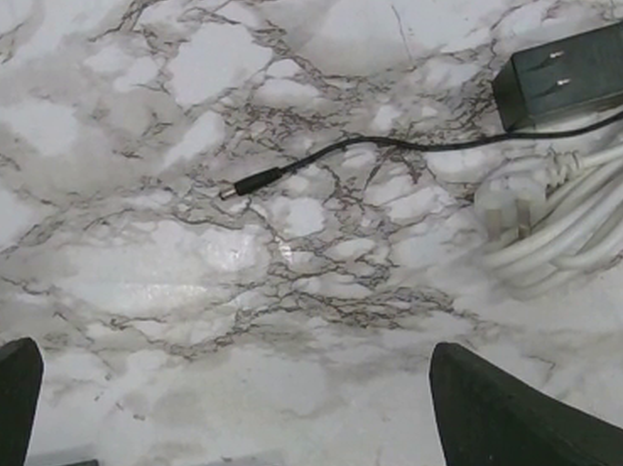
- Figure out whether the black adapter located at (608,66) lies left or right of the hand.
A. left
B. right
- B. right
